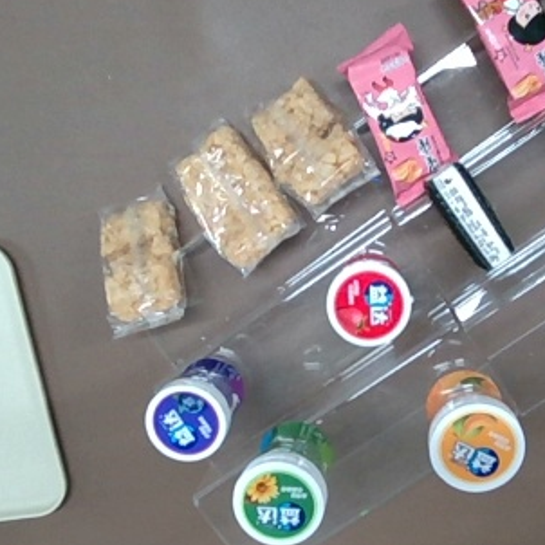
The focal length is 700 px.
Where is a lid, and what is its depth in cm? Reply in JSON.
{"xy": [278, 493], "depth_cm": 41.2}
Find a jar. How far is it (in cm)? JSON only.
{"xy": [475, 432], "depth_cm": 39.7}
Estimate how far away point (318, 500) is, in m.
0.410
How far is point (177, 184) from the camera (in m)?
0.605
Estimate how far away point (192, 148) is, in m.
0.598
